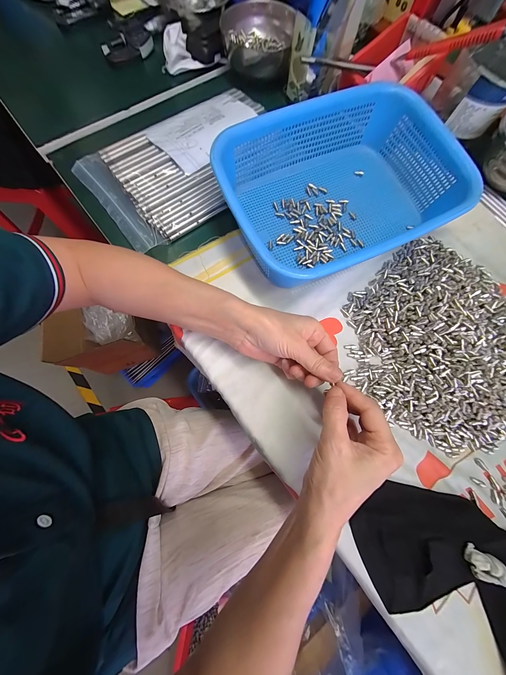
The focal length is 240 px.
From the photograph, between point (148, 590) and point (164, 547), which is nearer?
point (148, 590)

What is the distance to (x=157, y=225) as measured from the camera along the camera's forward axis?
0.315 metres

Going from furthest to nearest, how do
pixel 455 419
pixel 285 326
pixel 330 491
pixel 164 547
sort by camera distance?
pixel 164 547 > pixel 455 419 > pixel 285 326 > pixel 330 491

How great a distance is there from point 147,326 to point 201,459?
1.926 ft

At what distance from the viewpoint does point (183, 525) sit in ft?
1.305

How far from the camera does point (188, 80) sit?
410 millimetres

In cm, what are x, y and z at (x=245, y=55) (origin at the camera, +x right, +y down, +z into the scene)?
(-1.1, -43.7, 36.8)

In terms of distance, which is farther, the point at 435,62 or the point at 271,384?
the point at 435,62

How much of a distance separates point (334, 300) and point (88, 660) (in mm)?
422

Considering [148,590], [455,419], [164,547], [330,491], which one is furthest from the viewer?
[164,547]

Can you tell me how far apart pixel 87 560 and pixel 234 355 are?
240mm

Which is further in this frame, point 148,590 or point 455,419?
point 148,590

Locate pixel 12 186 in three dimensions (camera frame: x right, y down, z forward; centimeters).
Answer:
(-72.3, -45.2, 71.0)

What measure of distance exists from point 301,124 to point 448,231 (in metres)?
0.252

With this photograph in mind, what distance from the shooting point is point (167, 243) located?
31.6 centimetres

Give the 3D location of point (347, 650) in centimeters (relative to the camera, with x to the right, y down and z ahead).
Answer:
(20.4, 67.5, 51.1)

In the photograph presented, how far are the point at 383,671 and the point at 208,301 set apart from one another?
984 mm

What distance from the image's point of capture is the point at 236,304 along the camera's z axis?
0.737ft

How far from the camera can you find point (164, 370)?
948mm

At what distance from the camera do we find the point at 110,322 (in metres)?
0.682

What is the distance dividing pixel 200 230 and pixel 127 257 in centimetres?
11.6

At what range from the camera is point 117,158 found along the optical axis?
0.331m

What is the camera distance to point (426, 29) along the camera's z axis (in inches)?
13.86
